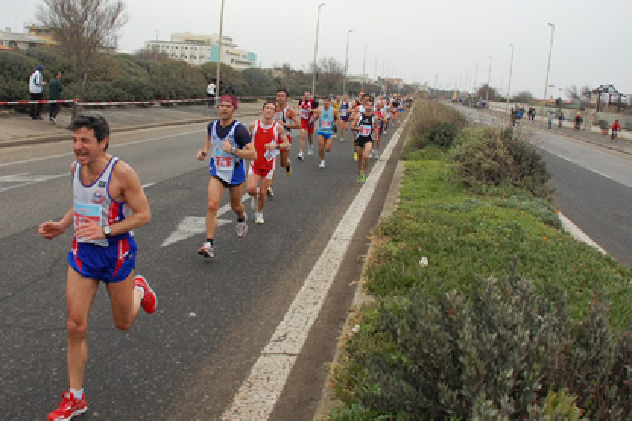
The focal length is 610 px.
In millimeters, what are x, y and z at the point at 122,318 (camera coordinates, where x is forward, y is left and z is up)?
(4152, 1336, -743)

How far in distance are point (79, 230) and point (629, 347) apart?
307 centimetres

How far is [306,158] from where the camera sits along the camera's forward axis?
57.0 feet

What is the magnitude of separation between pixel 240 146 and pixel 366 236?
219cm

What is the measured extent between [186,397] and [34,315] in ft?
5.93

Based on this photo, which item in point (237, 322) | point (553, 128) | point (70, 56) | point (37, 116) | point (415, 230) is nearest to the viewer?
point (237, 322)

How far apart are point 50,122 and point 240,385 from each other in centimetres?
1886

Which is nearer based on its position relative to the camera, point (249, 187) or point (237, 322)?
point (237, 322)

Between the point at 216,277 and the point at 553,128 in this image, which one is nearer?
the point at 216,277

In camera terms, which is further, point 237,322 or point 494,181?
point 494,181

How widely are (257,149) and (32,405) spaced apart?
5.71m

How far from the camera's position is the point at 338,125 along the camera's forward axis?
25232 mm

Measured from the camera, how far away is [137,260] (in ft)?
21.0

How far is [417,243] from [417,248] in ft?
0.49

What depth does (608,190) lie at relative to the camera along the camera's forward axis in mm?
16349

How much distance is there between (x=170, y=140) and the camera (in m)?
19.5

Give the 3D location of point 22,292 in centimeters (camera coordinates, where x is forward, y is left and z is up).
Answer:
(531, 262, -73)

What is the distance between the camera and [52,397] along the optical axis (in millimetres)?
3702

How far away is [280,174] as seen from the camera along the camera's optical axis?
14.0 metres

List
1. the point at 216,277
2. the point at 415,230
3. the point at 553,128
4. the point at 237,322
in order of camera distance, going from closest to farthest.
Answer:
1. the point at 237,322
2. the point at 216,277
3. the point at 415,230
4. the point at 553,128

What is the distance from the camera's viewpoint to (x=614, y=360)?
2.92 meters

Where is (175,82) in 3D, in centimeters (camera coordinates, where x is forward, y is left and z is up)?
(3668, 863, 784)

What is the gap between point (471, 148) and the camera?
39.4 feet
